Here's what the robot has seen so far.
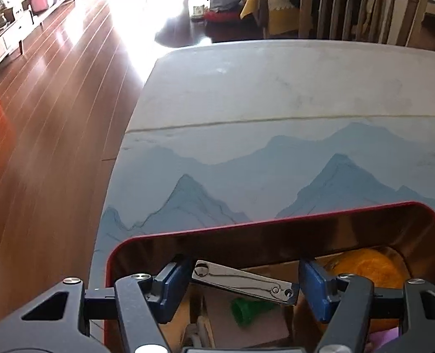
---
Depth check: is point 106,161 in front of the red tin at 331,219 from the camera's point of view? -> No
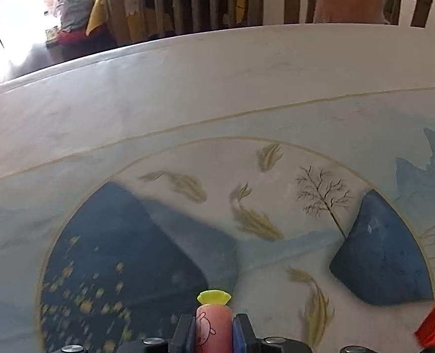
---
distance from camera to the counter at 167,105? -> I'd estimate 33.1 centimeters.
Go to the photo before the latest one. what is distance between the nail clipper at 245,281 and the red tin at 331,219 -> Around 5.6 centimeters, point to point.
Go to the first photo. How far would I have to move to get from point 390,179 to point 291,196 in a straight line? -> It comes to 9.6 centimeters.
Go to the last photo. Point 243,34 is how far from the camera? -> Roughly 44.2 centimeters from the viewpoint.
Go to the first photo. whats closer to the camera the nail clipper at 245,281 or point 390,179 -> The nail clipper at 245,281, I think.
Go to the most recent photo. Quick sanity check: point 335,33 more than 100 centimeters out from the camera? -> No
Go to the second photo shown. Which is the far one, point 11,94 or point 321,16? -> Point 321,16, it's more distant.
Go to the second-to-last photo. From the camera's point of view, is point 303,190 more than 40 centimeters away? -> No
